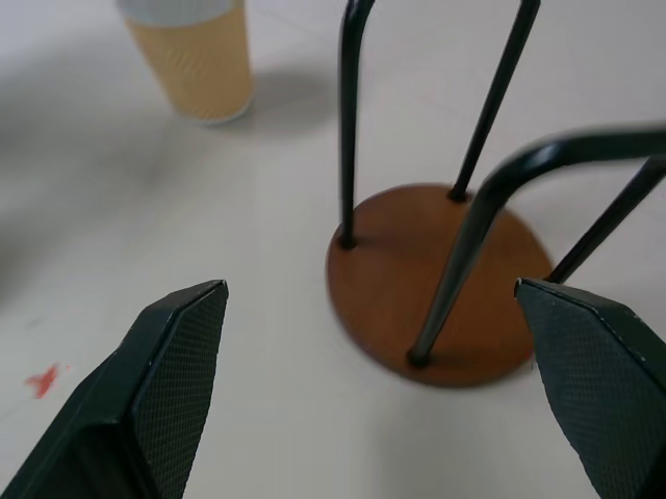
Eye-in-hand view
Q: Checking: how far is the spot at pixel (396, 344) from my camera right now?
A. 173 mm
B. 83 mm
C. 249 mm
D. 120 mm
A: A. 173 mm
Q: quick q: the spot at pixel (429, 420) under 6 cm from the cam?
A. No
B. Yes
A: A. No
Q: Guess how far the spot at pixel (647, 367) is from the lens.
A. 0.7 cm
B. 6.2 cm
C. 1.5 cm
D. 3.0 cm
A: B. 6.2 cm
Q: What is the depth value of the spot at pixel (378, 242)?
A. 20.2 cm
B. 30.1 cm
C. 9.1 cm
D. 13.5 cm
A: A. 20.2 cm
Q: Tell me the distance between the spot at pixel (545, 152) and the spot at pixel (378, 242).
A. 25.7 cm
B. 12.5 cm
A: B. 12.5 cm
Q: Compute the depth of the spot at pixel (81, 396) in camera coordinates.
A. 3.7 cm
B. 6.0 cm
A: B. 6.0 cm
